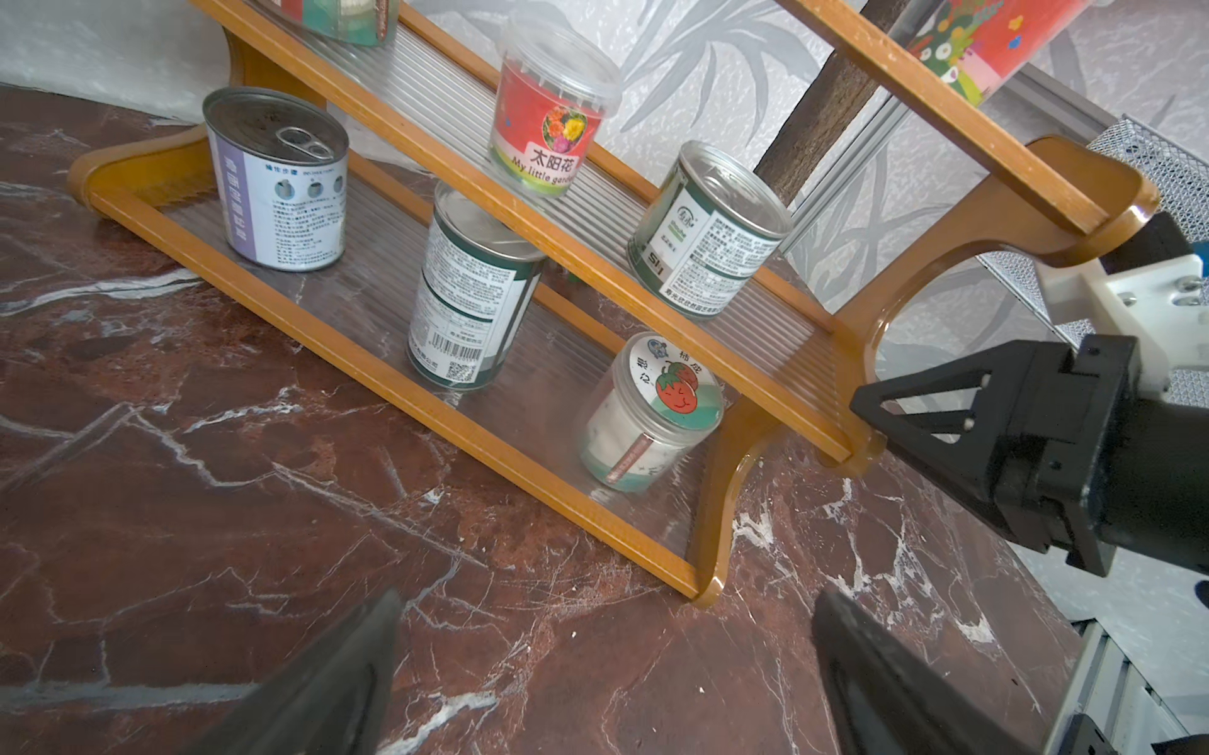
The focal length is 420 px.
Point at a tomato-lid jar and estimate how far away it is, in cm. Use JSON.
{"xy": [655, 418], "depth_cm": 27.0}
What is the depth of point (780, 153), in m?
0.46
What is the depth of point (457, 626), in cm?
24.5
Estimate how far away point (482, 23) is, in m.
0.43
